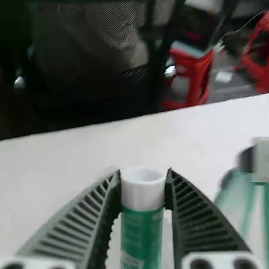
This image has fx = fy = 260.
The width across the white plastic cap seen at [143, 195] works out to 20 millimetres.
